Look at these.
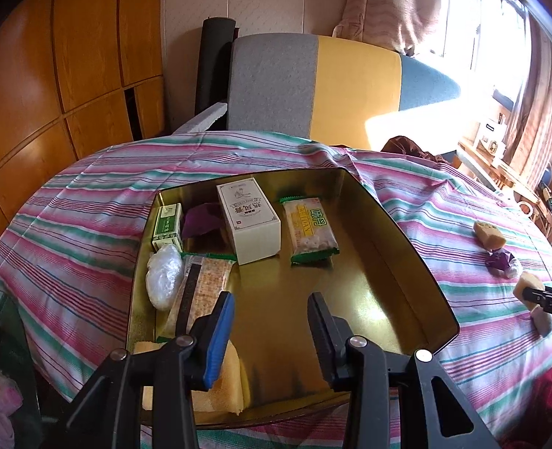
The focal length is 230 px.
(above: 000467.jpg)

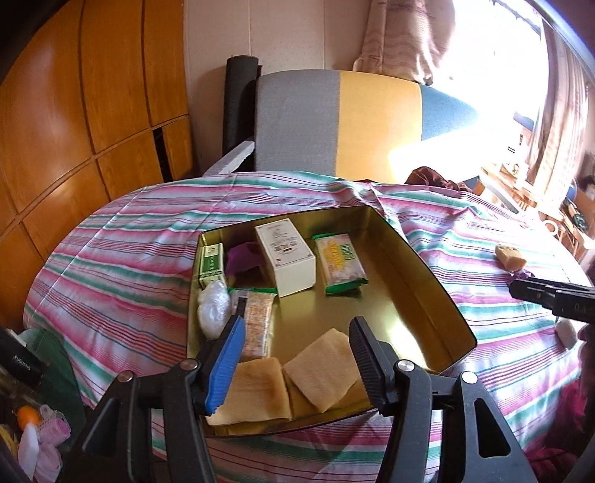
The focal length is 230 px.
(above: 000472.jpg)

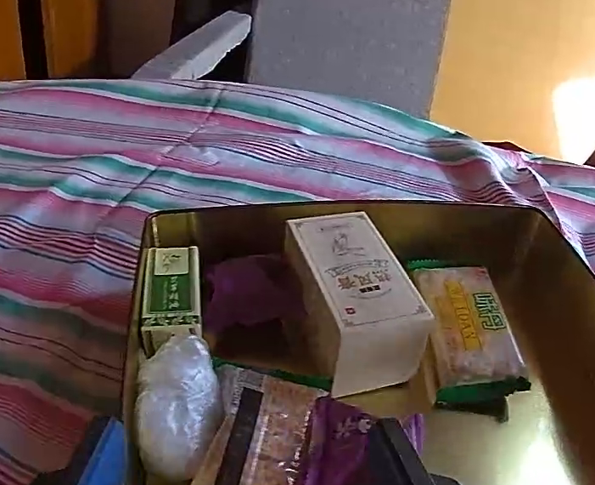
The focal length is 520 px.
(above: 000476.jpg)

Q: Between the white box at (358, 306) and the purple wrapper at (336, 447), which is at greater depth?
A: The white box
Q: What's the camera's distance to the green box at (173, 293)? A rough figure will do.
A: 28 centimetres
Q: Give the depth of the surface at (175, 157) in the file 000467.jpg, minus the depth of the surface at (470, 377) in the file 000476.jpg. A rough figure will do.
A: 18 centimetres
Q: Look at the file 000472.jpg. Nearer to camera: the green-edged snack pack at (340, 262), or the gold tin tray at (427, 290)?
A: The gold tin tray
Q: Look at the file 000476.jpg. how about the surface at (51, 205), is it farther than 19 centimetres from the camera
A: Yes
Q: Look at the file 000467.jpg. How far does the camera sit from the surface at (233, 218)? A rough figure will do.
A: 24 centimetres
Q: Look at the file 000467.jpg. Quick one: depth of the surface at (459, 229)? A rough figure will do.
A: 34 centimetres
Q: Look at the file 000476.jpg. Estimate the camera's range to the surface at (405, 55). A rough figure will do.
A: 96 centimetres
